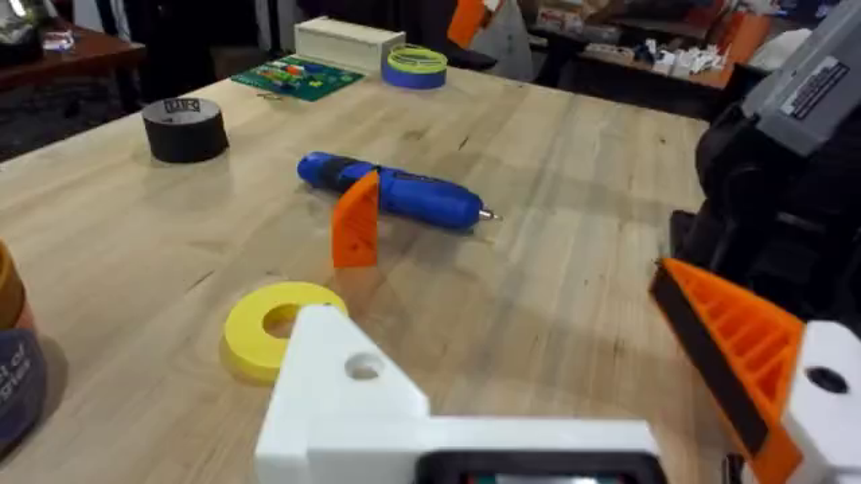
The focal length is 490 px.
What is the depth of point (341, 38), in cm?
90.3
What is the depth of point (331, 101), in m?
0.766
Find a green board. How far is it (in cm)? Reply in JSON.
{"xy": [310, 86], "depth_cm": 80.1}
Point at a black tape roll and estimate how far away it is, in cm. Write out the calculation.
Position in the image: (183, 121)
Edge pixels: (149, 138), (222, 121)
Apparent size = √((222 − 149)² + (138 − 121)²) = 75 px
True size ≈ 8.1 cm
Distance = focal length × true size / apparent size = 490 × 8.1 / 75 = 52.9 cm
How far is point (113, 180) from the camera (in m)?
0.522
